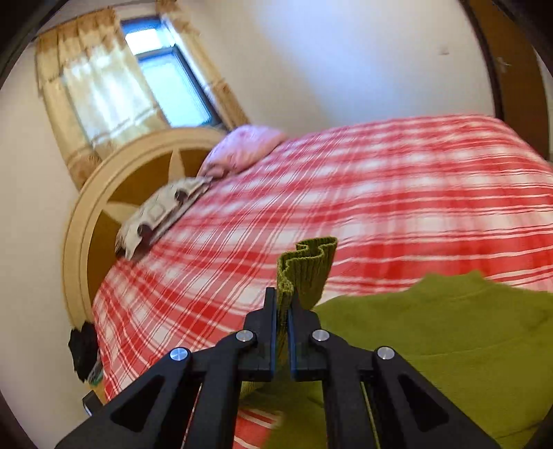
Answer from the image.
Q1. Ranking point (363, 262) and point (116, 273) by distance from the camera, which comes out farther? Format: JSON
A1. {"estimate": "point (116, 273)"}

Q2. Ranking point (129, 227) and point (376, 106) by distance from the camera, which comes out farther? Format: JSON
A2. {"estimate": "point (376, 106)"}

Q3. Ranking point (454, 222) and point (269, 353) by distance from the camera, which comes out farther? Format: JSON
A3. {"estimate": "point (454, 222)"}

